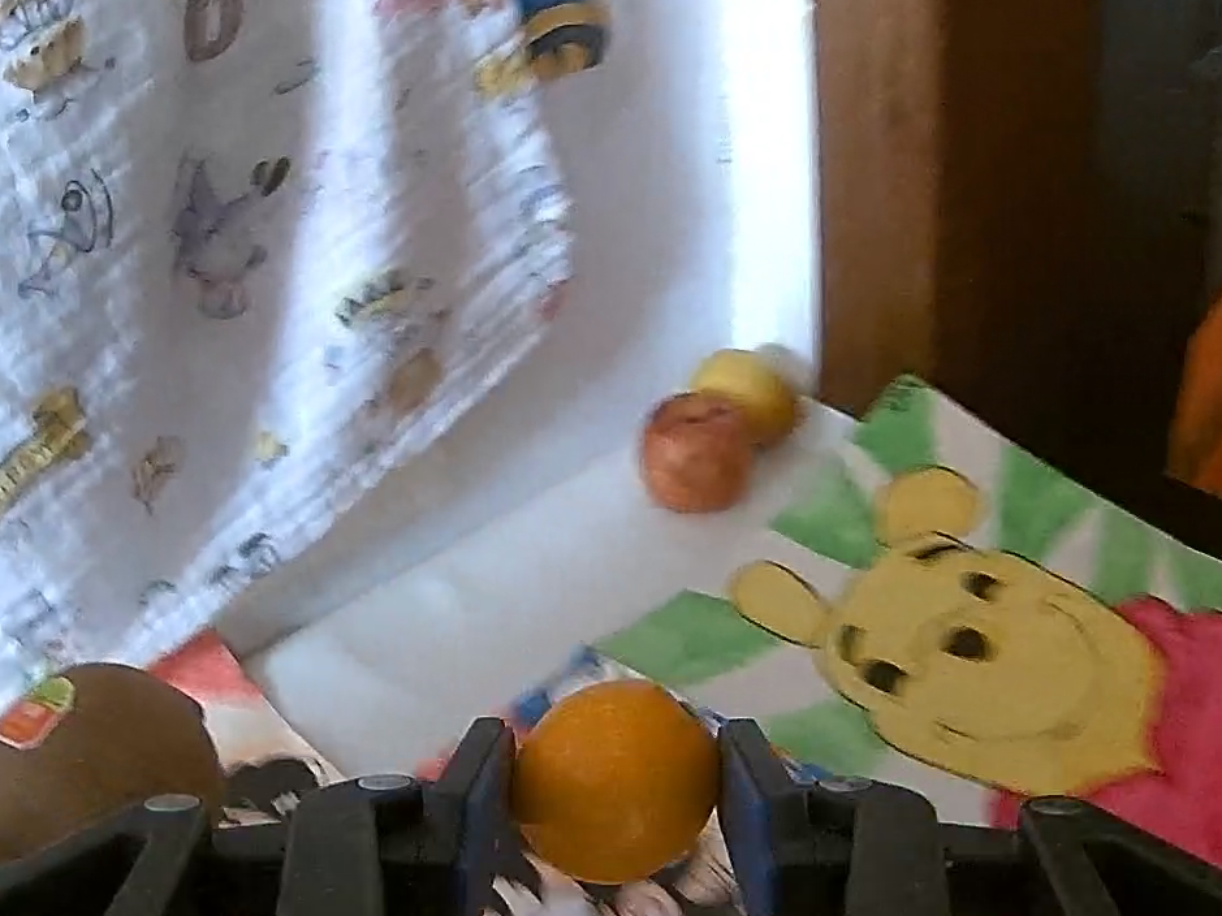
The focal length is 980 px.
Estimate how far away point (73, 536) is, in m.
0.350
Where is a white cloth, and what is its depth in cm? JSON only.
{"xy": [35, 210], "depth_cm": 28.8}
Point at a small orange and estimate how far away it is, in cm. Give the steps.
Location: (614, 791)
Edge pixels: (547, 860), (684, 709)
Size in pixels = sqrt((684 - 547)^2 + (860 - 709)^2) = 204 px
Physical size: about 2.9 cm
Distance from the camera = focal length * physical size / size in pixels = 980 * 2.9 / 204 = 13.9 cm
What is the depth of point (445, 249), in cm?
42.4
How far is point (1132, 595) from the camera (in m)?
0.434
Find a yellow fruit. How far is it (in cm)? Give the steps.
Location: (737, 374)
Edge pixels: (710, 357), (793, 428)
Size in pixels = sqrt((793 - 710)^2 + (428 - 357)^2) = 109 px
Physical size: about 6.3 cm
Distance from the camera = focal length * physical size / size in pixels = 980 * 6.3 / 109 = 56.6 cm
